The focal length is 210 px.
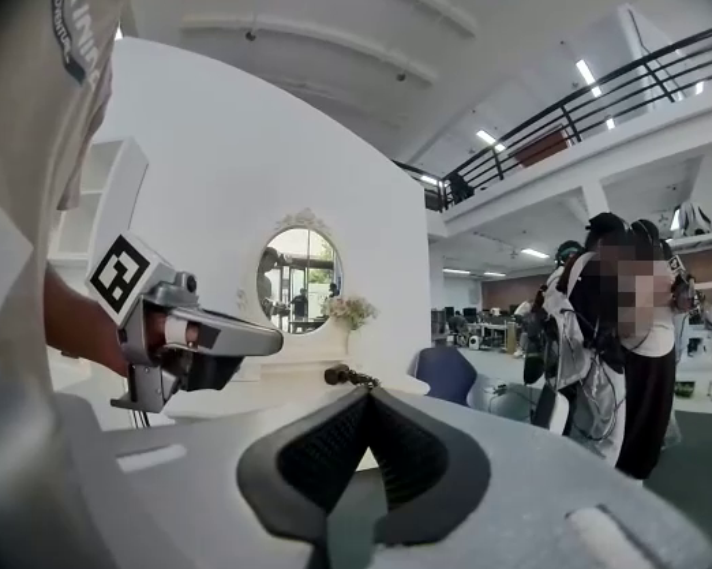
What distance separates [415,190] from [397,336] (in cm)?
104.2

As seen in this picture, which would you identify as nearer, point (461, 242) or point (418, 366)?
point (418, 366)

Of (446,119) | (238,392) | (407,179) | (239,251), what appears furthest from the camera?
(446,119)

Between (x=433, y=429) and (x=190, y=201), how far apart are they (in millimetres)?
1288

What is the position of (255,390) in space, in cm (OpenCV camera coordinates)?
(-41.6, 43.2, 75.1)

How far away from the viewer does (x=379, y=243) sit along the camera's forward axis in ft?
4.017

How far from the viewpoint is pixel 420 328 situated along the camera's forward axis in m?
1.300

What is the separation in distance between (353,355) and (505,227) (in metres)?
3.208

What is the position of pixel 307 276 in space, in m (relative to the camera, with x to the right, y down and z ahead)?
(-0.251, -0.043, 1.061)

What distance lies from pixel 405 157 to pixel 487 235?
103.64 inches

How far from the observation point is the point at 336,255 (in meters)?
1.114

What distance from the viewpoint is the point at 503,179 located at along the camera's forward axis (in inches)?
86.63

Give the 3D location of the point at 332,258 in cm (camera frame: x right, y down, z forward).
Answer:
(-12.9, -14.0, 111.0)

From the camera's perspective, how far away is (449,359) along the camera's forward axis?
1.186 metres

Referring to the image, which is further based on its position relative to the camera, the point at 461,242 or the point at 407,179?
the point at 461,242

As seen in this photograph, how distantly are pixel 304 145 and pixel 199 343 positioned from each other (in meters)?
1.312

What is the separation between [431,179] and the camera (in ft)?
11.656

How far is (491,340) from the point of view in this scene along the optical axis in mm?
4562

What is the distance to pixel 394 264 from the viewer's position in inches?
49.40

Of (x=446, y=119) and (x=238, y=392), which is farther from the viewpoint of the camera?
(x=446, y=119)

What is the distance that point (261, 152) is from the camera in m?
1.017

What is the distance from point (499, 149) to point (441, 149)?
1.935 meters

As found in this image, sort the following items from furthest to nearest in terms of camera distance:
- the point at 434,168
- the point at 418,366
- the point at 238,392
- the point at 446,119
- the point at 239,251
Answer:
the point at 434,168 > the point at 446,119 > the point at 418,366 > the point at 239,251 > the point at 238,392
